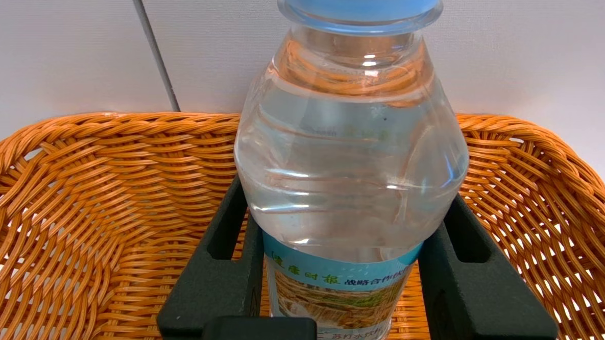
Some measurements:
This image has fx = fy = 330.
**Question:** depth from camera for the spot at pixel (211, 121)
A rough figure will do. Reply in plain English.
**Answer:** 182 mm or so.

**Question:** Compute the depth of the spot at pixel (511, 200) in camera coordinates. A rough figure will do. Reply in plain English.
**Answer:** 197 mm.

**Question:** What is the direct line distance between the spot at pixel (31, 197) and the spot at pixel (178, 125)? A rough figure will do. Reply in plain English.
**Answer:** approx 81 mm

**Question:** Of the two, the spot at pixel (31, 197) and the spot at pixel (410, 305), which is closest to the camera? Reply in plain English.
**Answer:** The spot at pixel (31, 197) is in front.

